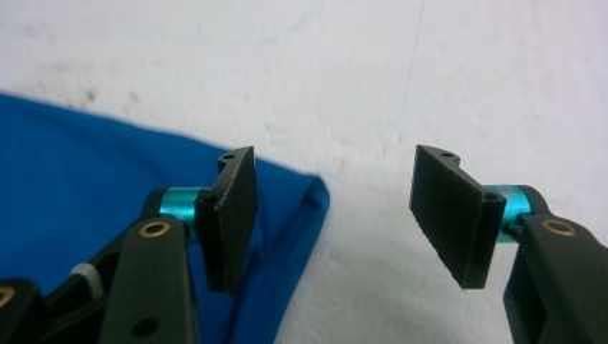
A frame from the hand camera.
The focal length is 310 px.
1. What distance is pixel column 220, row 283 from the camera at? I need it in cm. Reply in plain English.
Approximately 7.7 centimeters.
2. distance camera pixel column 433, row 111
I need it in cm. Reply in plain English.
The camera is 15.0 centimeters from pixel column 433, row 111.
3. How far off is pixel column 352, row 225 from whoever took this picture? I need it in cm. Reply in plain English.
Somewhere near 12.6 centimeters.
